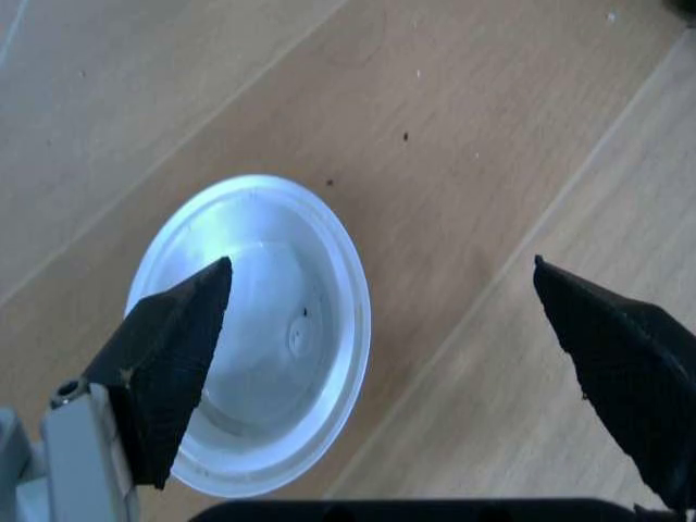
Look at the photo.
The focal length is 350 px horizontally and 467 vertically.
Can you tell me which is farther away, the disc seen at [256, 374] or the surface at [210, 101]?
The surface at [210, 101].
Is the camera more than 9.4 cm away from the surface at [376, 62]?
Yes.
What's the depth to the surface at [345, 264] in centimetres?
Roughly 13.6 cm.
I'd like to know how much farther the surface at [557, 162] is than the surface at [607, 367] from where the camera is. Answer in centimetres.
Roughly 7.7 cm.
